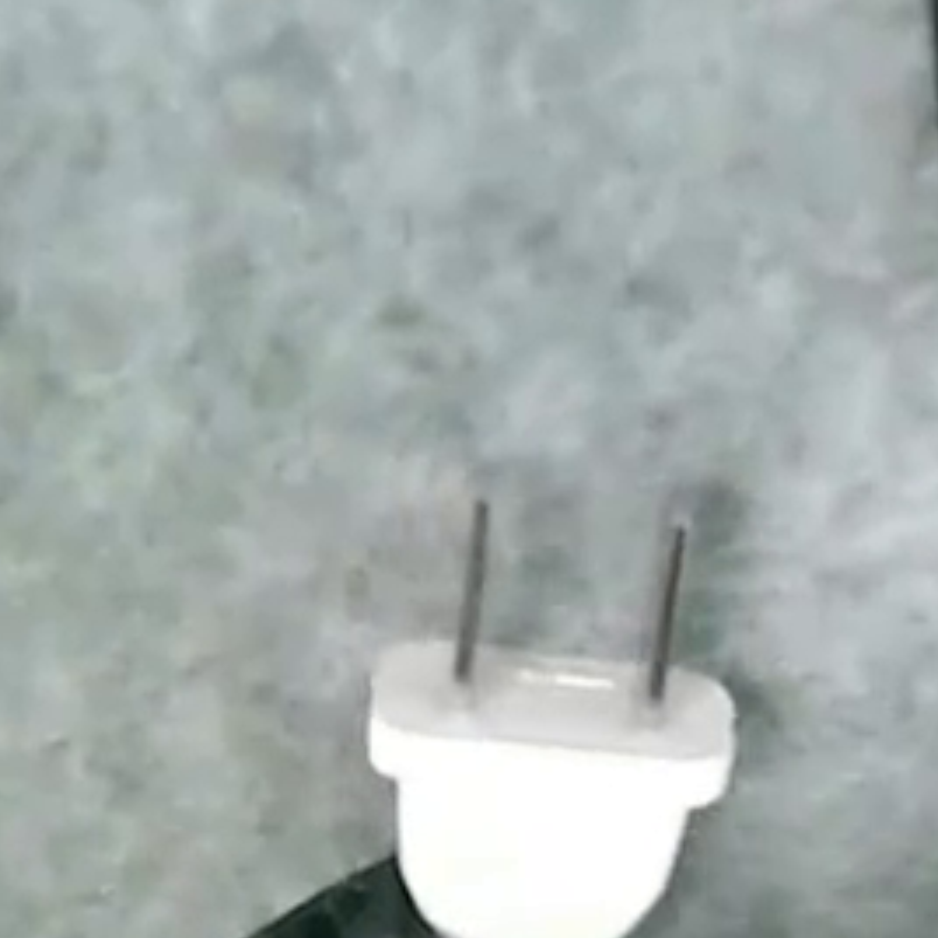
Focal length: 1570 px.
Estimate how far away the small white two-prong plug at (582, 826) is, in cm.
10.8
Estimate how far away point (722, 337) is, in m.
0.108
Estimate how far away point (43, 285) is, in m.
0.105
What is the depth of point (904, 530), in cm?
11.4
